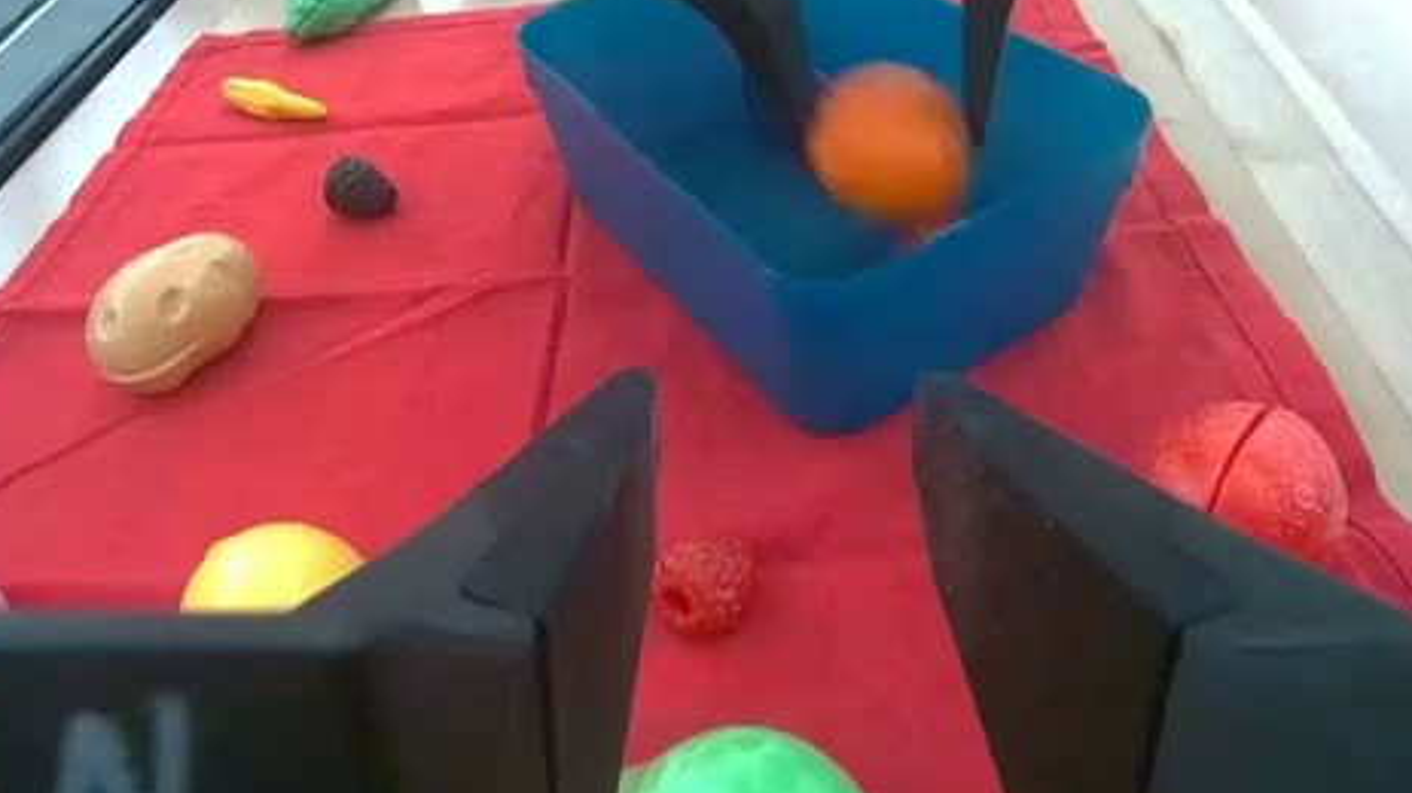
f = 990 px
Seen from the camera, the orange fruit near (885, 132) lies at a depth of 32.3 cm.
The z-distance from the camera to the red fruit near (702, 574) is 24.0 cm.
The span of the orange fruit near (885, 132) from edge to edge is 5.3 cm.
